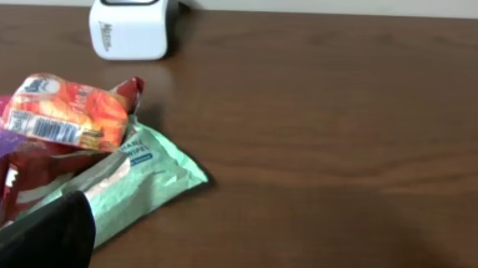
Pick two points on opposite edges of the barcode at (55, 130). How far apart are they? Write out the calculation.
Actual size: about 2.6 cm
Edge pixels: (34, 126), (75, 135)
Apparent size = sqrt((75 - 34)^2 + (135 - 126)^2) = 42 px
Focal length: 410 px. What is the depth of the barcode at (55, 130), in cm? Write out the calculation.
Depth = focal length * actual size / apparent size = 410 * 2.6 / 42 = 25.4 cm
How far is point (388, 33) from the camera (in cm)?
55.0
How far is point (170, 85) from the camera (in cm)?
43.7
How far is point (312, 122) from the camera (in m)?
0.382
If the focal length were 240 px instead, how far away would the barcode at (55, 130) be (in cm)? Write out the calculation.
Depth = focal length * actual size / apparent size = 240 * 2.6 / 42 = 14.9 cm
